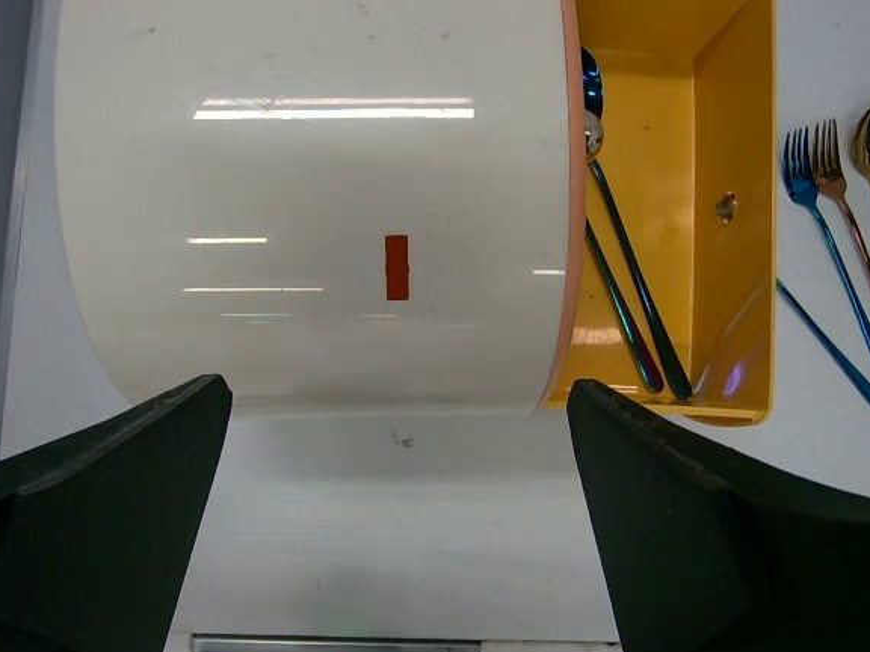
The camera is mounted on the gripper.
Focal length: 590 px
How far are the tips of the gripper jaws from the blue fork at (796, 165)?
44.2 centimeters.

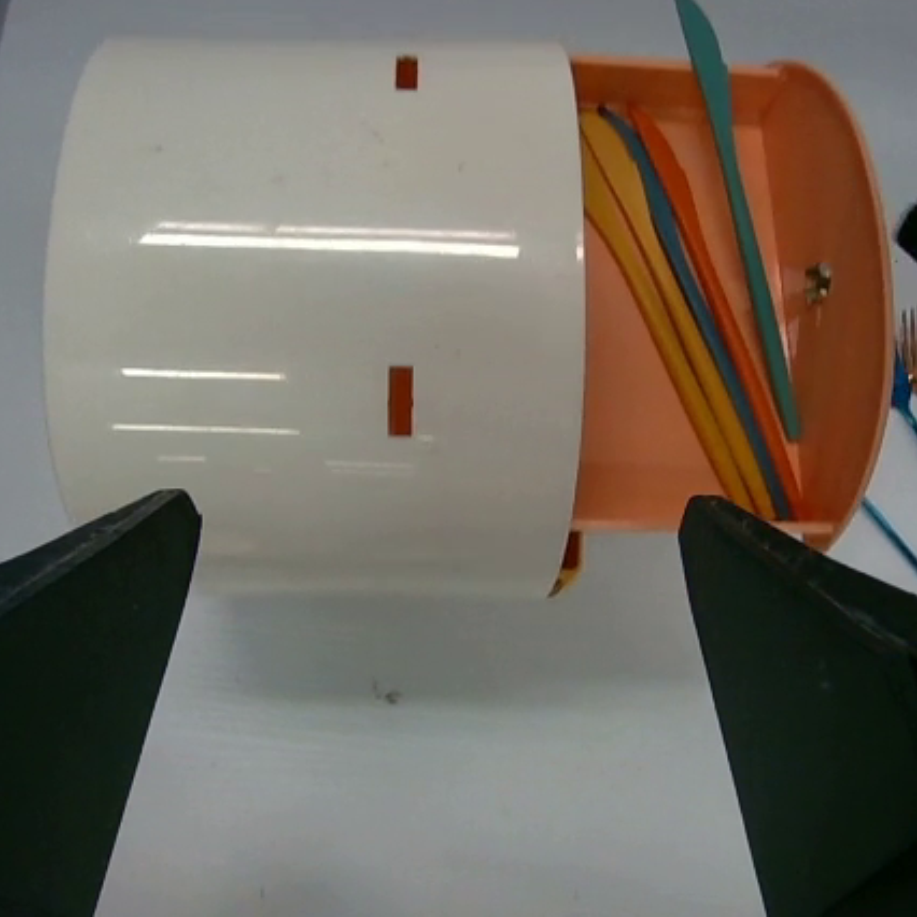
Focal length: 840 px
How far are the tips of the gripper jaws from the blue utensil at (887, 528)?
44.3 centimeters.

